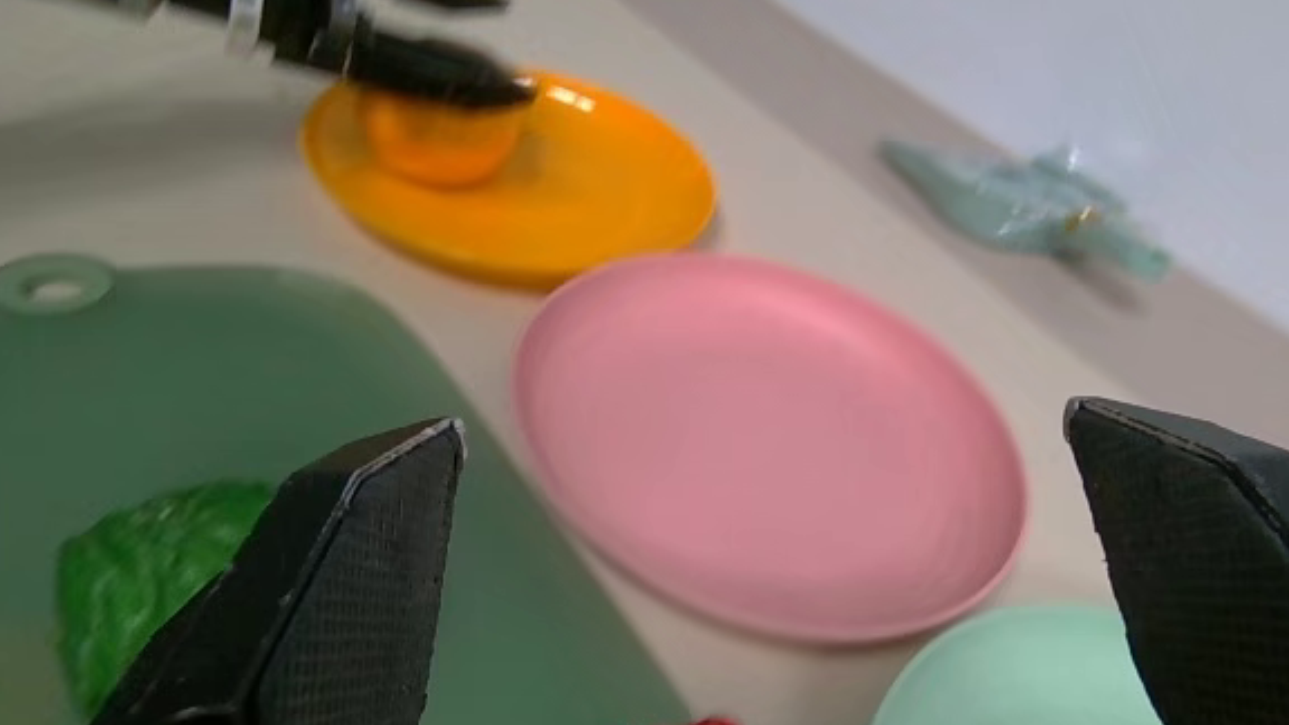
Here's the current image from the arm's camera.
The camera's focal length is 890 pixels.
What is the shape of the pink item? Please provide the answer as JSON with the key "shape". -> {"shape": "round"}
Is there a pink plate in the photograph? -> Yes, a pink plate is visible in the photograph.
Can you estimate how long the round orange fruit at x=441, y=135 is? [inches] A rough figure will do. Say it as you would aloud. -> three inches
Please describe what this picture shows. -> The picture shows a pale tabletop bearing several colourful plates, a green board with a leafy-looking green object on it, an orange object and a pale teal item in the background, with black gripper fingers in the foreground.
